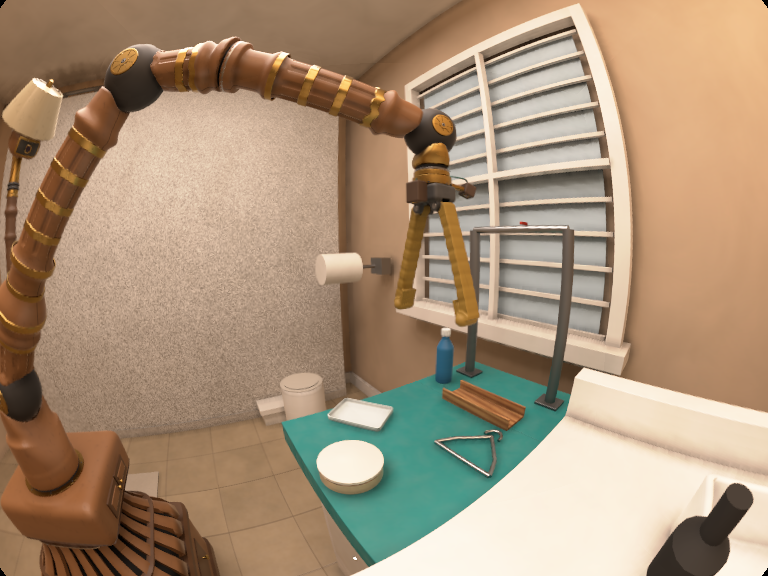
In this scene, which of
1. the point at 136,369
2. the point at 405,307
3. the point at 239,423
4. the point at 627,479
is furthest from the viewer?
the point at 239,423

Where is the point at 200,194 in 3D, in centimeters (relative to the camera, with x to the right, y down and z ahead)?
(-112.3, -57.2, 144.0)

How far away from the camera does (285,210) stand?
1.770 m

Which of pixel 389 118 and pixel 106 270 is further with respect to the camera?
pixel 106 270

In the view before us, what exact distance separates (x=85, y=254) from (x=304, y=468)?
5.937ft

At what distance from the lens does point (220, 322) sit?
160.8cm

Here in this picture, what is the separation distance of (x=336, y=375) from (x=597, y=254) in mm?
1908

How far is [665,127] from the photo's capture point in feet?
1.548

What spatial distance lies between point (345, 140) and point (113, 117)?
211.1 cm

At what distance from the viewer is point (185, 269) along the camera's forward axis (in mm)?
1449

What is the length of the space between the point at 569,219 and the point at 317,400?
163.8 cm

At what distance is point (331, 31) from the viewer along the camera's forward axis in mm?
1263

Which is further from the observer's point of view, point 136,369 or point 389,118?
point 136,369

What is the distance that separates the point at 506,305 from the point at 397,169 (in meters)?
1.038

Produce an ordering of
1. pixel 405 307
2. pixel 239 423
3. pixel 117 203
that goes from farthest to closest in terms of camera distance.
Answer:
pixel 239 423 > pixel 117 203 > pixel 405 307

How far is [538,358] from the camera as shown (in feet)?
3.277

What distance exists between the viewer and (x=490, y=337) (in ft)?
3.361

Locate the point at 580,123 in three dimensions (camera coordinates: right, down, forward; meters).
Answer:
(0.677, -0.567, 0.708)

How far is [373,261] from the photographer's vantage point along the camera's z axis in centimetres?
176.1

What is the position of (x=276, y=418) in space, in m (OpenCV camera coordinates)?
(-0.739, 0.897, 1.734)

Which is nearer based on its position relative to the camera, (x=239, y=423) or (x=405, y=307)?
(x=405, y=307)

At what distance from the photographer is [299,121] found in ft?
5.636

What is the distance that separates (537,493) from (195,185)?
6.546 ft
